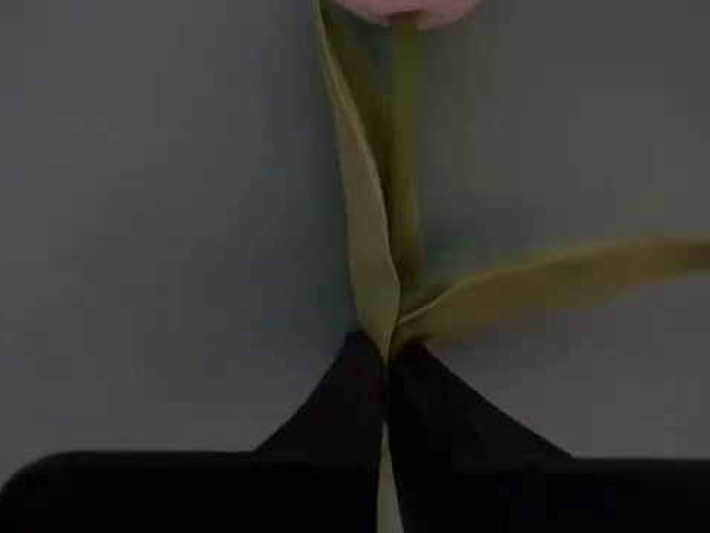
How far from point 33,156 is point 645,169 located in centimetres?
12.2

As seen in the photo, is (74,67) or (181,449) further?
(181,449)

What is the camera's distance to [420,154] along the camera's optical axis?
9.6cm

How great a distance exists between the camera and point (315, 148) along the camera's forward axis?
0.312 feet

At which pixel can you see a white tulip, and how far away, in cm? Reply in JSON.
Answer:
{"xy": [395, 176], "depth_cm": 9.7}

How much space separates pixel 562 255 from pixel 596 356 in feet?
0.085

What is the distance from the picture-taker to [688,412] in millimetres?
113

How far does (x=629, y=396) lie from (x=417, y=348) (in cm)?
5.3

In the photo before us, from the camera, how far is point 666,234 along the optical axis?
0.102 metres

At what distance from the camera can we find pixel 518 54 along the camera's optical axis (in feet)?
0.302

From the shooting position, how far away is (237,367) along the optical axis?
10.6 cm

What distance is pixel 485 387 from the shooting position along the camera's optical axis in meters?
0.108

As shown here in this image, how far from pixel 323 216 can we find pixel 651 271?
7.1 centimetres

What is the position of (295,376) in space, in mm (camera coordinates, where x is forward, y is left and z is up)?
(108, 14, -25)

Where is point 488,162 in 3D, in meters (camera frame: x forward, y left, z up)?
(0.097, -0.027, 0.021)

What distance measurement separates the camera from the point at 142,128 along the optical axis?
3.63 inches
